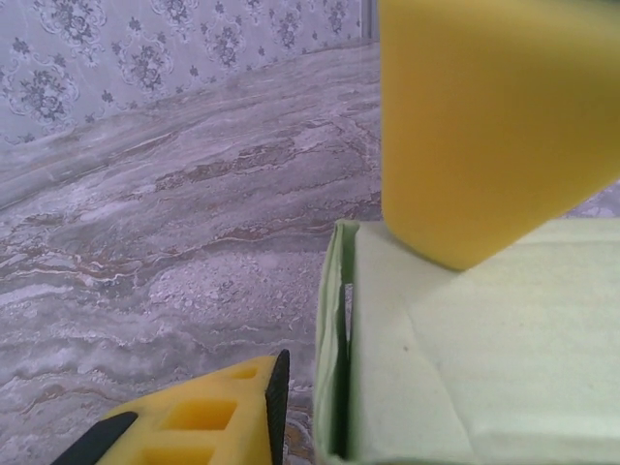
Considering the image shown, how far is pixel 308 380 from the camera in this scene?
153 millimetres

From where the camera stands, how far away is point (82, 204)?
275 mm

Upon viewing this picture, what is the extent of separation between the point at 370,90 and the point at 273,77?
14.0cm

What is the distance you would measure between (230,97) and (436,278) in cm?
42.9

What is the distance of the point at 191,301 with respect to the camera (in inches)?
7.54

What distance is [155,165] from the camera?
0.318 m

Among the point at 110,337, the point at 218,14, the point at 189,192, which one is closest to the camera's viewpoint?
the point at 110,337

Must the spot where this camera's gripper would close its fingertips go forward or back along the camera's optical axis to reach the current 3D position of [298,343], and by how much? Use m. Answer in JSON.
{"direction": "forward", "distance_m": 0.074}

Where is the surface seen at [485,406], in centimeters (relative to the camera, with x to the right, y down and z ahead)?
(2.3, 2.3, 5.1)

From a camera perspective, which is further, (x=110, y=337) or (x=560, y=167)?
(x=110, y=337)

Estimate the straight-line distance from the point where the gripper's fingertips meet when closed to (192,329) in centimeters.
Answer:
10.3

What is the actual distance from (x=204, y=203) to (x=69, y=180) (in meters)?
0.133

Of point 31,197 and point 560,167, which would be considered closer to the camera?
point 560,167

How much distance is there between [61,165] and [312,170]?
225 millimetres

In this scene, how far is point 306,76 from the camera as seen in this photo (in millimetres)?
492

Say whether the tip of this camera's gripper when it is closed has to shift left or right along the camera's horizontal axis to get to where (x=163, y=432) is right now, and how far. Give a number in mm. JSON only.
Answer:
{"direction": "left", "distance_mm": 25}

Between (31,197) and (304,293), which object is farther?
(31,197)

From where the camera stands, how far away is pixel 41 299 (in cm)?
20.0

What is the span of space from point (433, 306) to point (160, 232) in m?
0.213

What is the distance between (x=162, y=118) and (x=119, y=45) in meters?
0.105

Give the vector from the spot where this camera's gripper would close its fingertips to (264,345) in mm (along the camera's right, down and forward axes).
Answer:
(-23, 15, 75)

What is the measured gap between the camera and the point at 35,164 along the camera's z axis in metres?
0.337

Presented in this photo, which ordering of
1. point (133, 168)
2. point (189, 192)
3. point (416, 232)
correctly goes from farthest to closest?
point (133, 168), point (189, 192), point (416, 232)

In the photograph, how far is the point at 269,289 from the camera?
195mm

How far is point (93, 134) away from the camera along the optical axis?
1.257 feet

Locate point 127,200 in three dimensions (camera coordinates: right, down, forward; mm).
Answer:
(-137, -24, 276)

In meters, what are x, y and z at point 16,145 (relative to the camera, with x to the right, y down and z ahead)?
(-0.295, -0.087, 0.373)
